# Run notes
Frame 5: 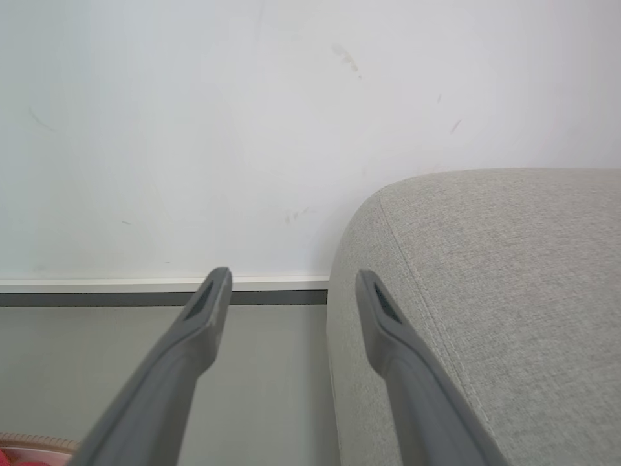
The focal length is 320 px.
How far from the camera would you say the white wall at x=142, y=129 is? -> Approximately 0.434 m.
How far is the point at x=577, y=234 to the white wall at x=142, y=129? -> 0.490 m or so.
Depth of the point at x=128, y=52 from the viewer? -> The camera is 0.384 m from the point at x=128, y=52.
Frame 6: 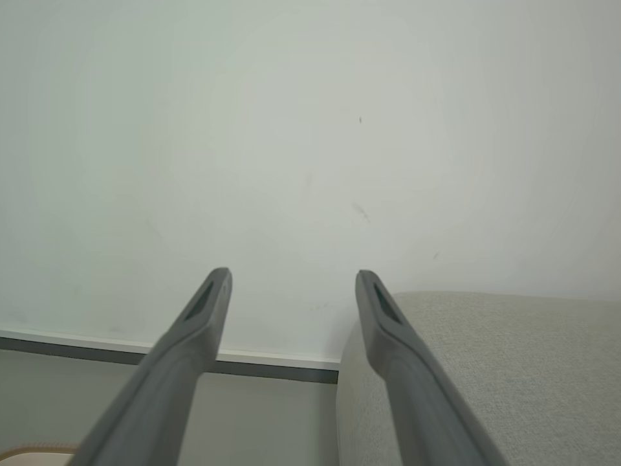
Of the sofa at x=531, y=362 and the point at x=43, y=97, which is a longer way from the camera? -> The point at x=43, y=97 is farther.
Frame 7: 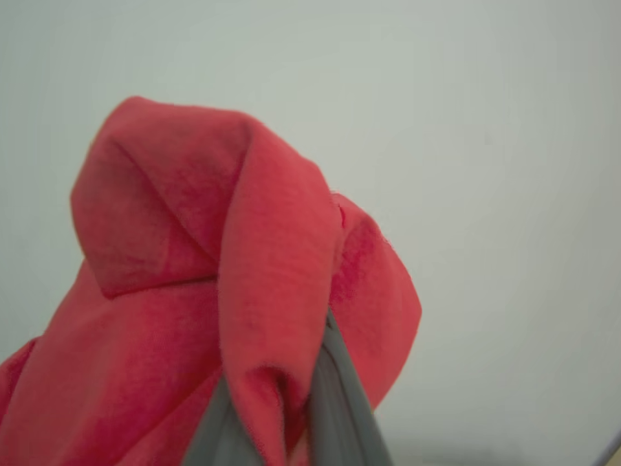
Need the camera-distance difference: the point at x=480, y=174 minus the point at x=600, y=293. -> Just about -0.106 m.
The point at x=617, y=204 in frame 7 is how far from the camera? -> About 0.526 m.
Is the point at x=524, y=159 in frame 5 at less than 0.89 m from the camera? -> yes
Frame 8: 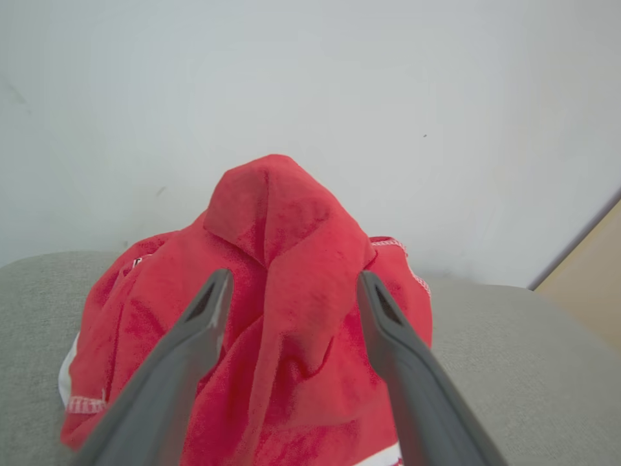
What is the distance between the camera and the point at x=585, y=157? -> It's about 0.667 m away.
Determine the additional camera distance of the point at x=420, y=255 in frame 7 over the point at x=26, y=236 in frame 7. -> My estimate is 0.120 m.
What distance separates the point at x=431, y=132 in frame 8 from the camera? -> That's 0.496 m.
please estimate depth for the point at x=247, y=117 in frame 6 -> 0.566 m.
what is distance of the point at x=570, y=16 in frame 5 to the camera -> Maybe 0.386 m.
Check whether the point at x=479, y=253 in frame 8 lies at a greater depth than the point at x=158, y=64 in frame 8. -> yes
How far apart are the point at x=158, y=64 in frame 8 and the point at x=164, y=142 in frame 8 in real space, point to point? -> It's about 0.081 m.
